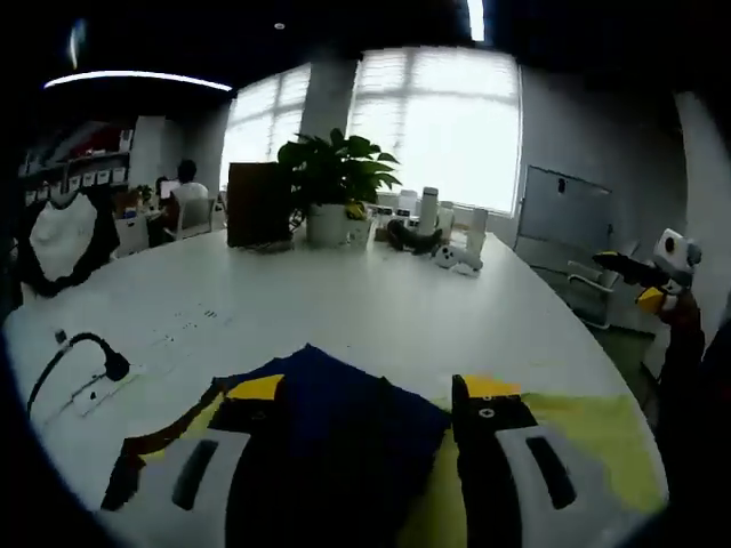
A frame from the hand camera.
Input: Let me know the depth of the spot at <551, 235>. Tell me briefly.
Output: Roughly 1.53 m from the viewpoint.
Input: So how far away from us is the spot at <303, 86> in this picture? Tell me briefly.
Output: The camera is 2.29 m from the spot at <303, 86>.
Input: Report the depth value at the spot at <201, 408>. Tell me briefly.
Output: About 0.14 m from the camera.
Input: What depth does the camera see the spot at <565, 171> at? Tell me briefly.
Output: About 1.49 m from the camera.
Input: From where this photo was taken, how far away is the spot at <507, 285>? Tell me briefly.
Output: The spot at <507, 285> sits about 0.51 m away.
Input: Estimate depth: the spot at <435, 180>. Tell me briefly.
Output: Close to 2.10 m.
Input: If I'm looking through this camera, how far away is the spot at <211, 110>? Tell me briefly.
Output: 2.96 m from the camera.
